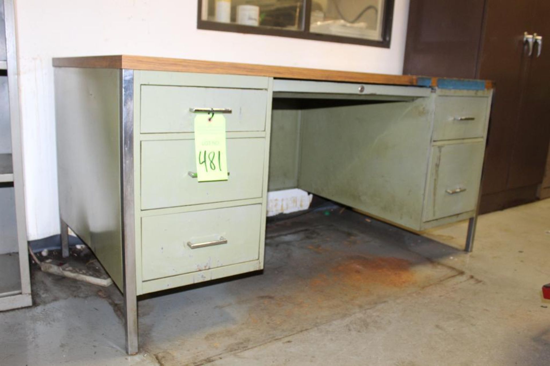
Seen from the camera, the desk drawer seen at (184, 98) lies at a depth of 2.1 m.
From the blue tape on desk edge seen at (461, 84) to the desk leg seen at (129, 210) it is 1.4 m.
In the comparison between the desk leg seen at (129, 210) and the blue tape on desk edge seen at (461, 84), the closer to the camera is the desk leg.
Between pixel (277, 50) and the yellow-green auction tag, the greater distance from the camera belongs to pixel (277, 50).
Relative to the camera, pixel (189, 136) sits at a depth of 2.1 m.
